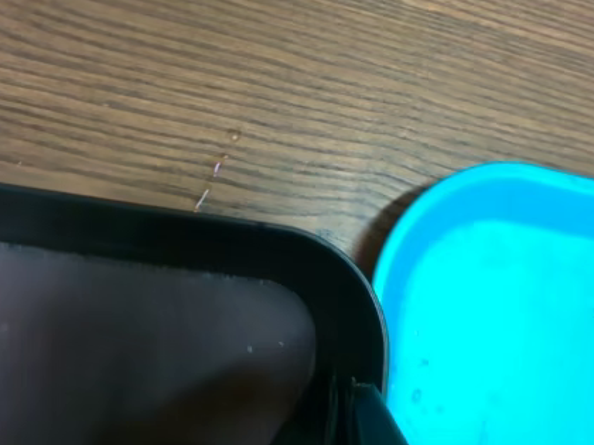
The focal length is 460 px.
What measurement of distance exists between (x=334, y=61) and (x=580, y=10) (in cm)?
10.8

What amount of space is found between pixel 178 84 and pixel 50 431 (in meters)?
0.10

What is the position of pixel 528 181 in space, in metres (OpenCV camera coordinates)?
(0.072, -0.013, 0.136)

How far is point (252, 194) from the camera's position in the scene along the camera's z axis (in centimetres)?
14.2

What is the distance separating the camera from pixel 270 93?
150 millimetres

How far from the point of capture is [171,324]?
126 mm

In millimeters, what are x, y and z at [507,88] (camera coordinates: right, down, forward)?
(77, -49, 162)

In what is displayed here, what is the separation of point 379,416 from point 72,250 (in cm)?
9.4

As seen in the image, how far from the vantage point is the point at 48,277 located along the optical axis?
0.411 feet

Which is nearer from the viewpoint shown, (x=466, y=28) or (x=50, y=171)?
(x=50, y=171)

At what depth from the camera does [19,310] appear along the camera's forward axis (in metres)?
0.12

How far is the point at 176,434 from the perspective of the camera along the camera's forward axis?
12.1 cm

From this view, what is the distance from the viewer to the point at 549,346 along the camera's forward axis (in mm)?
141

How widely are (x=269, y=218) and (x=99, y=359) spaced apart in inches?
2.33

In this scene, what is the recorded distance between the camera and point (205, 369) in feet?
0.41

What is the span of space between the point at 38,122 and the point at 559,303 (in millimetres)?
171

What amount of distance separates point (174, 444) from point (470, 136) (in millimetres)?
132

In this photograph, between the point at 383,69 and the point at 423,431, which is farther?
the point at 383,69

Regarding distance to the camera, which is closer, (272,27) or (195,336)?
(195,336)

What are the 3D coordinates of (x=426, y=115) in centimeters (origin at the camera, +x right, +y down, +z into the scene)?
(4.5, -3.7, 15.6)

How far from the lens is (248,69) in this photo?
0.494ft
